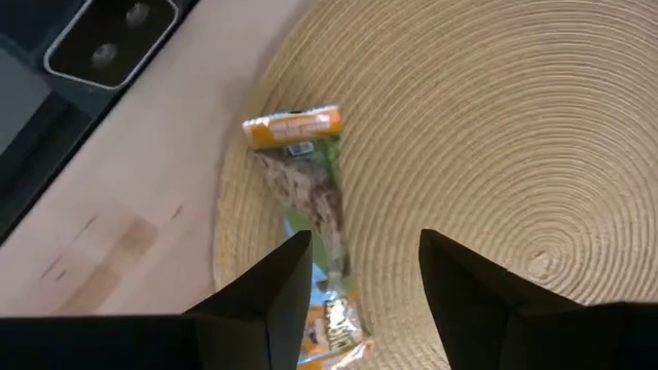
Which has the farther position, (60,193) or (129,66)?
(60,193)

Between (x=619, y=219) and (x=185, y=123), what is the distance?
25.0 cm

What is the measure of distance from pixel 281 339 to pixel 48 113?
14.9 cm

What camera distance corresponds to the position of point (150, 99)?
0.149m

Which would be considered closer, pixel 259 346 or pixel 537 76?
pixel 259 346

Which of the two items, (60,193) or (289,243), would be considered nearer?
(289,243)

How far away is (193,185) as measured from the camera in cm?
15.9

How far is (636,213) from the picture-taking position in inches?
7.89

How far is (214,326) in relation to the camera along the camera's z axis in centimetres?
4.0

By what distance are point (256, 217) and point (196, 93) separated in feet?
0.211

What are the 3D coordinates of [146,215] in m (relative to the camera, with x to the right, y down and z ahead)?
(-0.088, 0.014, 0.158)

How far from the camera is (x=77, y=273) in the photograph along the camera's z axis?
159 millimetres

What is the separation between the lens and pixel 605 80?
0.591 feet

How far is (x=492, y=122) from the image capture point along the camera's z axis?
0.175m

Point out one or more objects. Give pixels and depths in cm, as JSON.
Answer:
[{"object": "green-and-orange bar", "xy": [312, 211], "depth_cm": 14.9}]

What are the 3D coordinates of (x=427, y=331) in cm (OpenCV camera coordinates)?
(5.6, 8.4, 19.3)

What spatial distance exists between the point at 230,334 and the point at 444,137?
153mm

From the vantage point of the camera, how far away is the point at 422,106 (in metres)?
0.167
